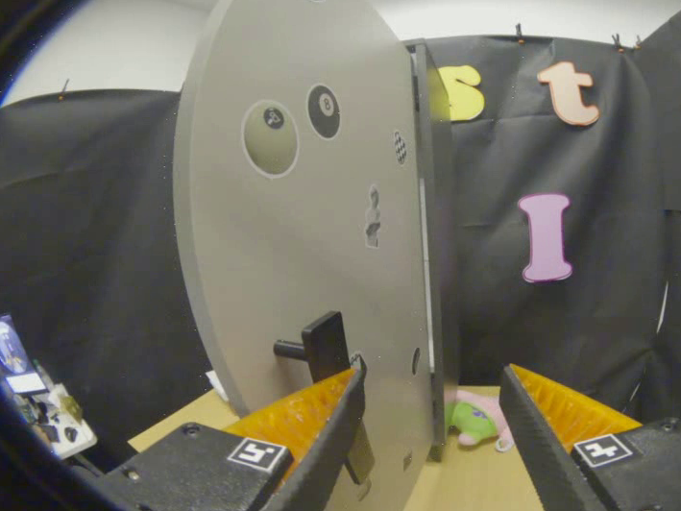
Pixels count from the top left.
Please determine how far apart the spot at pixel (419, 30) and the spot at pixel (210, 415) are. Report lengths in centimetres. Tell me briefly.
approx 176.0 cm
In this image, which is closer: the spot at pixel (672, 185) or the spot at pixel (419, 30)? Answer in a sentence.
The spot at pixel (672, 185) is the nearer one.
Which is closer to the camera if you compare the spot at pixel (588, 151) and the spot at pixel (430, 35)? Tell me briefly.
Should be the spot at pixel (588, 151).
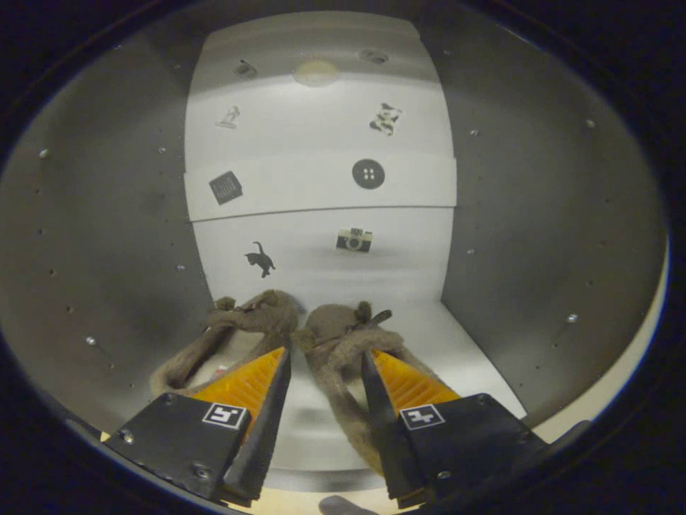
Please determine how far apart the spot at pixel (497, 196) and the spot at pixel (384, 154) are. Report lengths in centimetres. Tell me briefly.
approx 14.2 cm
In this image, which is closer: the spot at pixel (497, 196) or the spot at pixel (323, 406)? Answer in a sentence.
The spot at pixel (323, 406) is the nearer one.
